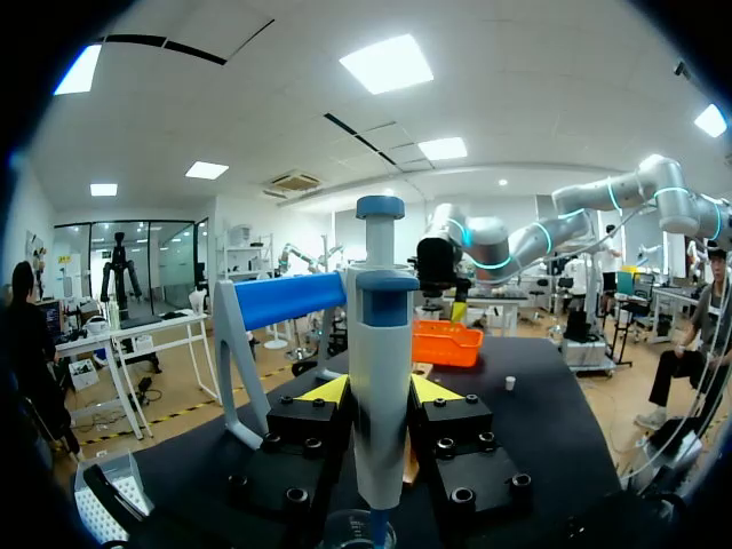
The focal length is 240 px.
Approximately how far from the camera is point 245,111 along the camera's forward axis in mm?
1678

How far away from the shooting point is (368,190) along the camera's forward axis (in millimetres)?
4597

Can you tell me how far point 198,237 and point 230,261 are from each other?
1534 mm

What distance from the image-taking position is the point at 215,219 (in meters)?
3.89

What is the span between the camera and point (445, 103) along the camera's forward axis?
1.85m

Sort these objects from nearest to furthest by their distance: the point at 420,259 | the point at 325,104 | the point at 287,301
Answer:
the point at 287,301 → the point at 420,259 → the point at 325,104

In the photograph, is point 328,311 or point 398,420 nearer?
point 398,420

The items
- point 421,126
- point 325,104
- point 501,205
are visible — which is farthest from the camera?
point 501,205

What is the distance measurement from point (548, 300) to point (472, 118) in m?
3.94

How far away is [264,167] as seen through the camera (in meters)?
3.16

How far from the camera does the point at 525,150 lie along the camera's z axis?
259.4cm

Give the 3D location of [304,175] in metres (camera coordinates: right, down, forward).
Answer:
(-1.260, -1.921, 3.772)

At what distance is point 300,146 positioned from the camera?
8.905 ft

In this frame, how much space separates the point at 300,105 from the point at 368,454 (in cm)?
263.8

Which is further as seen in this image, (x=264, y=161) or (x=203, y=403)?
(x=264, y=161)

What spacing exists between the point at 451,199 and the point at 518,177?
181.8 centimetres

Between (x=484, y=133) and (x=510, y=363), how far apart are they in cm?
293.4

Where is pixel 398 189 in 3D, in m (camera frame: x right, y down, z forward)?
(0.422, -1.938, 4.576)

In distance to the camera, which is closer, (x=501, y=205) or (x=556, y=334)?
(x=556, y=334)

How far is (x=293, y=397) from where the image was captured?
473 mm

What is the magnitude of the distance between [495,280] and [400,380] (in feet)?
1.82

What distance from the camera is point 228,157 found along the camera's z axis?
100.12 inches

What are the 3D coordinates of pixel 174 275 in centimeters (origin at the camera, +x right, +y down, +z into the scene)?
(-462.4, -25.6, 409.6)
